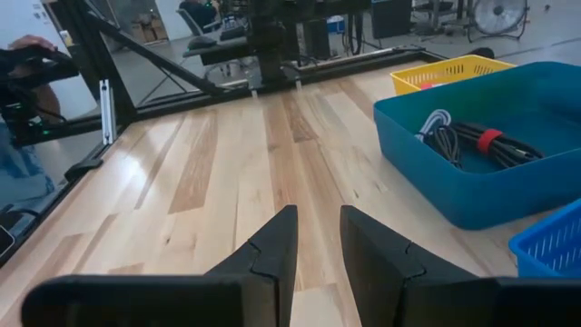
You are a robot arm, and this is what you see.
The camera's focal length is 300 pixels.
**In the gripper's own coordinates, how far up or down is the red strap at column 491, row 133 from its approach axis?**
You'd move 26 millimeters down.

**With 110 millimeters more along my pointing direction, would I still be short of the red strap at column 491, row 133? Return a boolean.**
true

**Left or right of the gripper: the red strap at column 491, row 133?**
Hmm, right.

